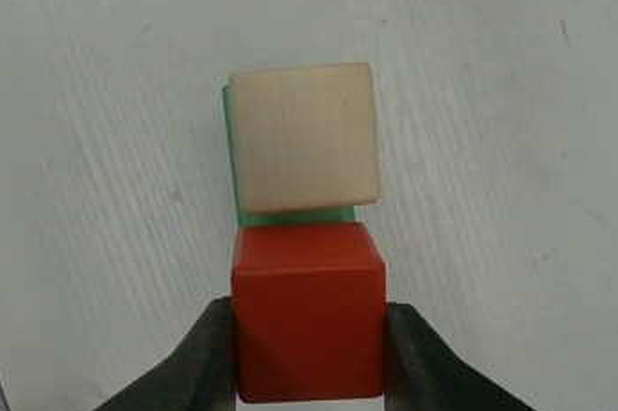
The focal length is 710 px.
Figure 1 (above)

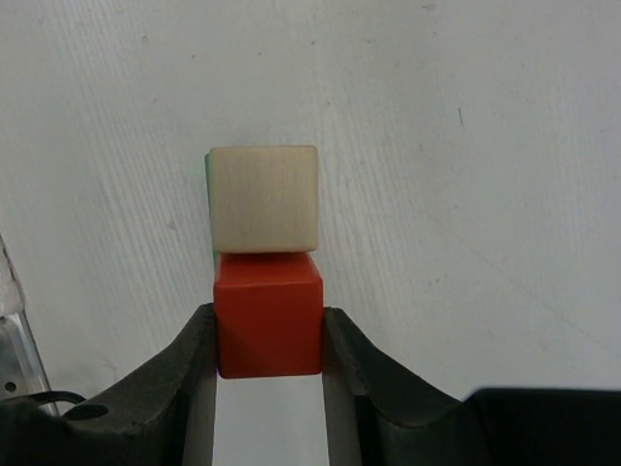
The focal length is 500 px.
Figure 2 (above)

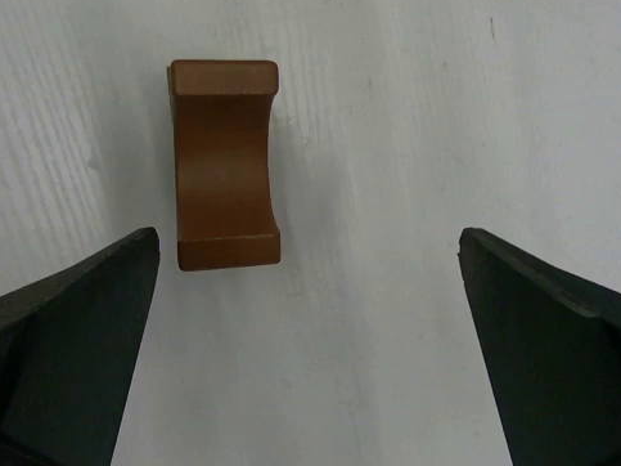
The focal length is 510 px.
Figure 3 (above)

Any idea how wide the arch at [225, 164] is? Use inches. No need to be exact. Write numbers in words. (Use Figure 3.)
one inch
